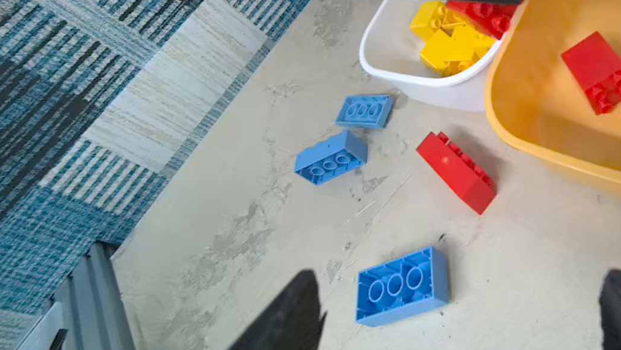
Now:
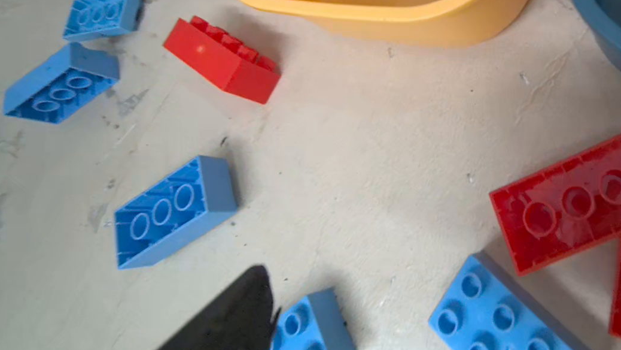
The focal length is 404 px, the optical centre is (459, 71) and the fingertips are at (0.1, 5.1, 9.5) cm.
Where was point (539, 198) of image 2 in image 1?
out of view
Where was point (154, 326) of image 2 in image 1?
out of view
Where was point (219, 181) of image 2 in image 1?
[440, 273]
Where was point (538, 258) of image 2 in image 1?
out of view
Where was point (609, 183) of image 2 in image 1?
out of view
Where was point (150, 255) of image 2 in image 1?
[378, 319]
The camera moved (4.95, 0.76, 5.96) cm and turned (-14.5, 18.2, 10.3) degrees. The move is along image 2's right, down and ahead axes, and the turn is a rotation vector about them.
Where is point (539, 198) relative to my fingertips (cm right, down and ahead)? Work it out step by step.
Same point in image 1: out of view, so can't triangulate
Estimated depth: about 17.1 cm
Right of the camera: about 3.4 cm
Down from the camera: about 5.0 cm
Offset = (right, down, depth) - fingertips = (3.4, 5.0, 17.1) - (0.1, 5.1, 9.5) = (3.3, -0.1, 7.6) cm
Between the fingers? no
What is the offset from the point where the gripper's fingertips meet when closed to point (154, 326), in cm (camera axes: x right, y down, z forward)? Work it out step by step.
Same point in image 1: out of view, so can't triangulate
Estimated depth: about 23.1 cm
Right of the camera: about -17.5 cm
Down from the camera: about 13.6 cm
Offset = (right, down, depth) - fingertips = (-17.5, 13.6, 23.1) - (0.1, 5.1, 9.5) = (-17.6, 8.5, 13.6) cm
Between the fingers? no
